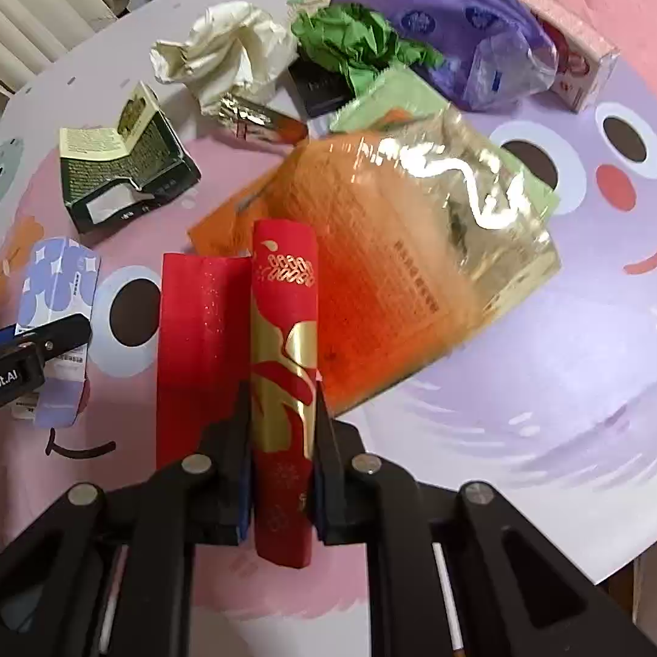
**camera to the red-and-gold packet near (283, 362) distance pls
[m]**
It's roughly 0.089 m from the lens.

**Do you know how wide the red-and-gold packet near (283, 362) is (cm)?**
Somewhere near 1.6 cm.

